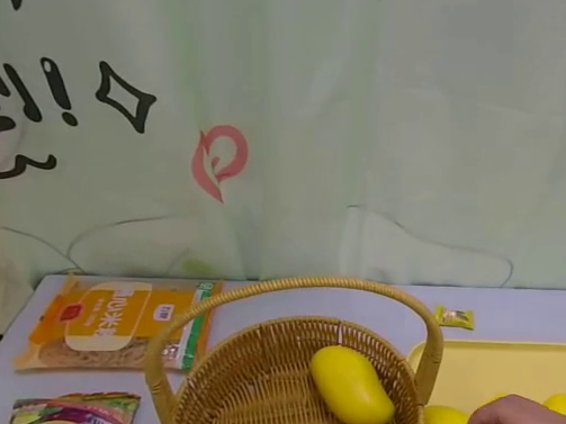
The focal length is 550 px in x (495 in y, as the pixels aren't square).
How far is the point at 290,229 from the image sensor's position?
75.0 centimetres

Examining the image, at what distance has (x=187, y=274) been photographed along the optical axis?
0.810 m

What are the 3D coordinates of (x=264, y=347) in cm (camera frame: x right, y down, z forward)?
(-2.0, 17.9, 66.1)

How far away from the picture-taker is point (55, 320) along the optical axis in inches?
29.23

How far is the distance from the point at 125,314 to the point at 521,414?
19.68 inches

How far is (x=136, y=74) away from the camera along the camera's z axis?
0.565 metres

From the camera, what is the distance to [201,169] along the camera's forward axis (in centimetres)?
65.2

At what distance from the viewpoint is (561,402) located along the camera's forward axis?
22.24 inches

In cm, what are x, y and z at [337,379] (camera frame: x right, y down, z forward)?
(6.1, 20.7, 60.5)

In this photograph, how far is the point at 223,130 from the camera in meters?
0.693

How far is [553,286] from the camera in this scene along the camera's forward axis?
746mm

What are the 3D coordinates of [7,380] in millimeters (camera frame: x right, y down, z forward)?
(-317, 221, 709)

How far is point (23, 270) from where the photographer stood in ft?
2.567
